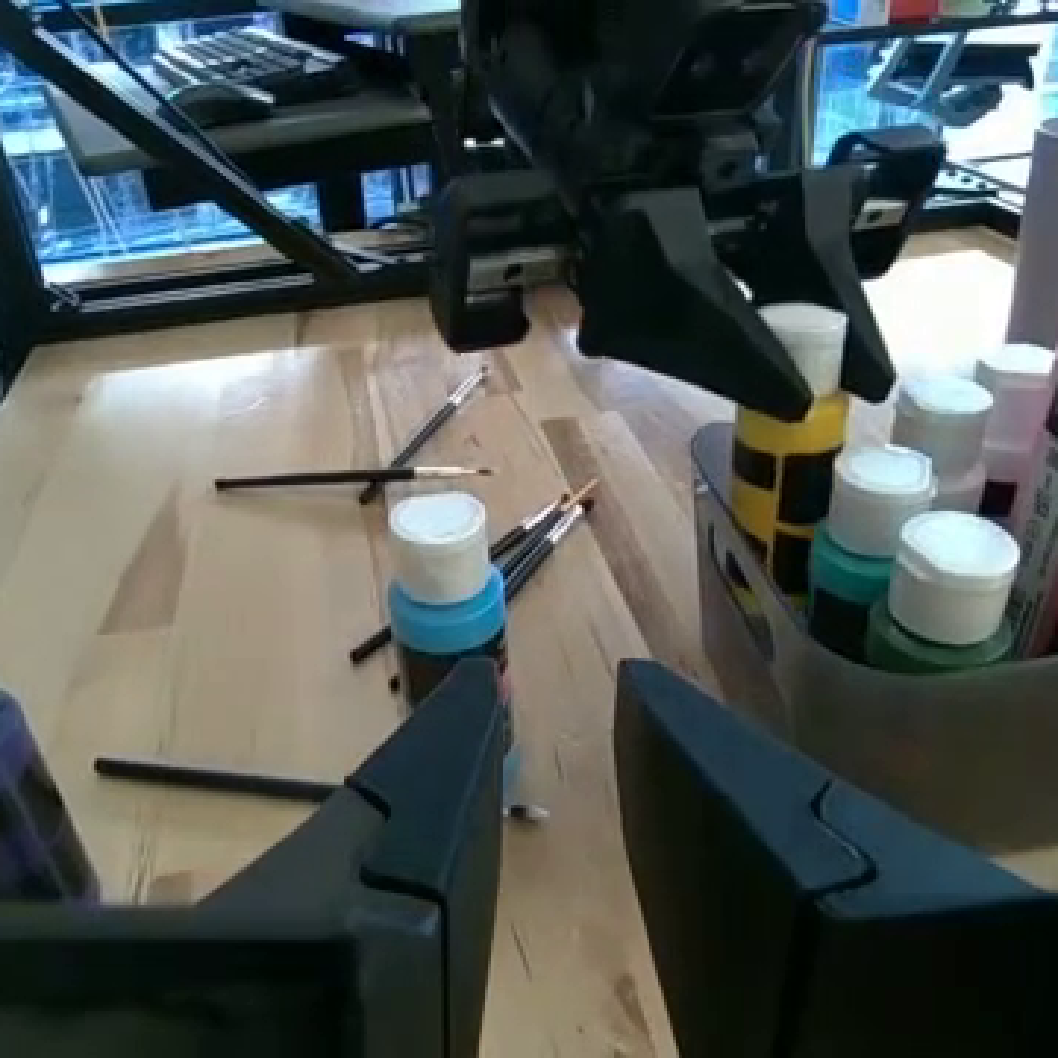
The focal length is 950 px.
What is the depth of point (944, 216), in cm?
74.6
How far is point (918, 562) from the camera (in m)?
0.23
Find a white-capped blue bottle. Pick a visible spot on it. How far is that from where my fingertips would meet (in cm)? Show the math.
Where the fingertips would meet: pixel (571, 691), depth ~ 10.9 cm
White-capped blue bottle: pixel (445, 589), depth ~ 26.0 cm
Forward = object depth - fingertip depth = 26.0 - 10.9 = 15.1 cm
Right of the fingertips ~ -2.0 cm
Down from the fingertips ~ -0.2 cm
Total distance = sqrt(forward**2 + right**2 + down**2) = sqrt(15.1**2 + (-2.0)**2 + (-0.2)**2) = 15.2 cm
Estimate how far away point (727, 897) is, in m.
0.07
